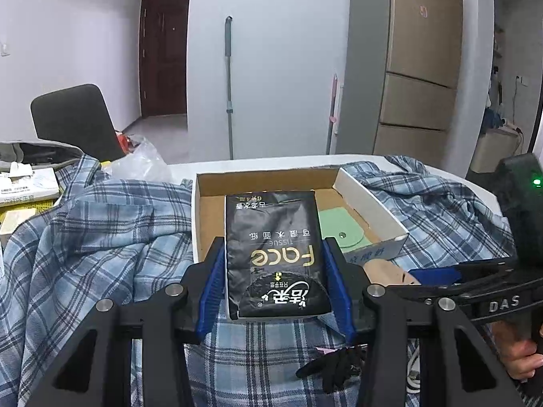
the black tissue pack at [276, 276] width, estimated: 44 mm.
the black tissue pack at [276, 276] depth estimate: 102 mm.
